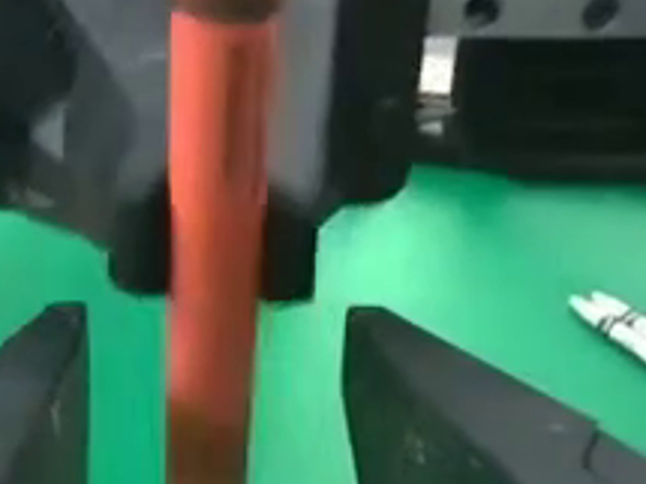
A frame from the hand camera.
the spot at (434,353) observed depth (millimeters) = 96
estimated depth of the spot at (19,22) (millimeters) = 135
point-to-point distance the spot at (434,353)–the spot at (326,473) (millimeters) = 299
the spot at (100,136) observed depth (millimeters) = 102
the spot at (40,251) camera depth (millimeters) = 483
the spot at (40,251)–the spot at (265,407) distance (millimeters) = 153
